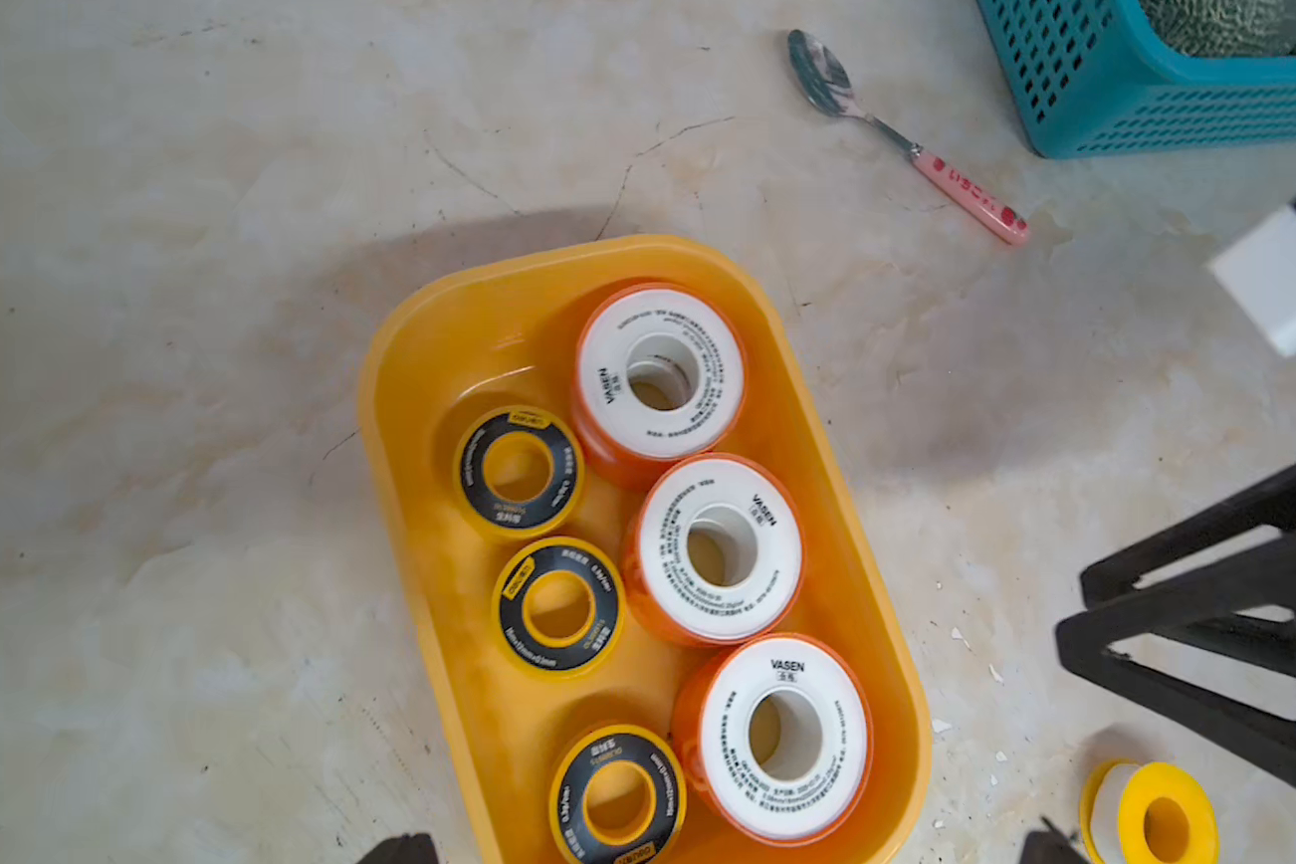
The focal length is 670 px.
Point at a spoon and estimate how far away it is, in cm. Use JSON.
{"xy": [814, 63], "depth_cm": 37.7}
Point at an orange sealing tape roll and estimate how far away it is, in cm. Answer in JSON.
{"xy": [814, 727], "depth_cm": 26.0}
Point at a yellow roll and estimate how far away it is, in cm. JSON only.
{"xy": [1153, 842], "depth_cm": 32.7}
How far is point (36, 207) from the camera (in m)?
0.273
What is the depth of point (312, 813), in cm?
25.1
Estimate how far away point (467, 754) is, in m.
0.210
